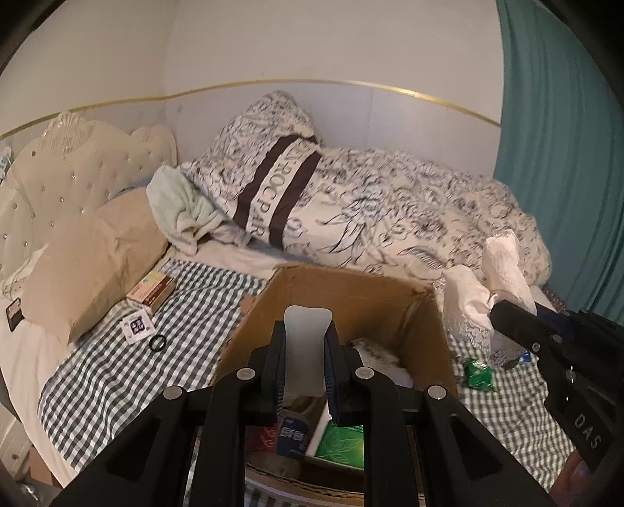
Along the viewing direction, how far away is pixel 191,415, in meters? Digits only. 0.064
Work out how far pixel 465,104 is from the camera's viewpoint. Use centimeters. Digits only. 79.4
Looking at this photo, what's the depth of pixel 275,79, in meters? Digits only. 1.009
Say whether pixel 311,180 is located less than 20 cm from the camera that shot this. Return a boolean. false
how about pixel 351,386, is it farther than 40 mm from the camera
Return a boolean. true
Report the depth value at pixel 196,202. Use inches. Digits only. 25.1
